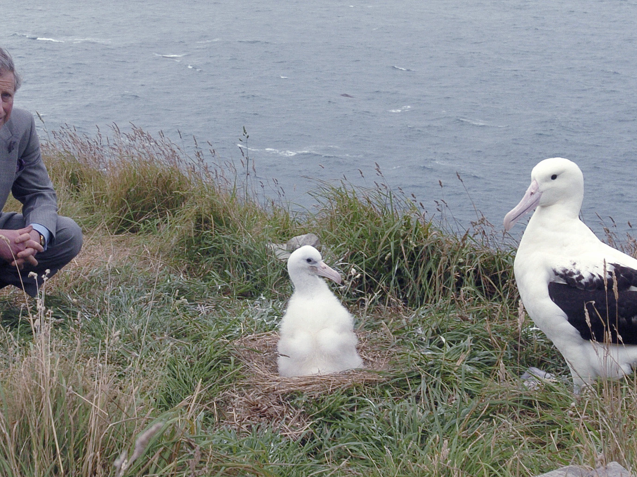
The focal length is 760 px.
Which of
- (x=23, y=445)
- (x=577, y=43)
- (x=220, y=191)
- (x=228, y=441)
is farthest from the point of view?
(x=577, y=43)

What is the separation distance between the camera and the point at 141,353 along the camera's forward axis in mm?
3421

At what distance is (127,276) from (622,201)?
11.5 m

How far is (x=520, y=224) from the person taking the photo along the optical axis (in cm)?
1155

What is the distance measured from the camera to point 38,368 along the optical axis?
96.1 inches

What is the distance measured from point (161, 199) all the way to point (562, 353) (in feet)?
11.6

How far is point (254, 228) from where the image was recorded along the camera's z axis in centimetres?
561

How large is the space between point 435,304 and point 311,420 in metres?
1.43

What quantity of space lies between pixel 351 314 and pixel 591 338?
4.90 ft

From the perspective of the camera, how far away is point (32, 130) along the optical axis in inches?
166

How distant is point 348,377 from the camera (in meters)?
3.78

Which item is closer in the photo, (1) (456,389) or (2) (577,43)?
(1) (456,389)

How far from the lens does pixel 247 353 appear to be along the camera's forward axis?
13.5ft

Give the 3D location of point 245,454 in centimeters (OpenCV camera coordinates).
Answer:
(-28, 83, 295)

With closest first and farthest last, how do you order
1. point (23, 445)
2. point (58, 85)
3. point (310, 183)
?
point (23, 445)
point (310, 183)
point (58, 85)

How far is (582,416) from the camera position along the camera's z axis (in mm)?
2520

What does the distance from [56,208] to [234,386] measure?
153cm

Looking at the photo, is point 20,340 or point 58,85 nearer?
point 20,340

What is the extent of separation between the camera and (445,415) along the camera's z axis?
11.2 feet

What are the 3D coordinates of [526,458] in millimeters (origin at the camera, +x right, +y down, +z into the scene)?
(760, 807, 2791)

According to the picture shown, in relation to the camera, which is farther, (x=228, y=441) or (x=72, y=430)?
(x=228, y=441)

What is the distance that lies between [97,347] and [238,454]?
134 cm

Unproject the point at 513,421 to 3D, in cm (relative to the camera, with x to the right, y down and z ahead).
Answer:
(83, 79, 327)
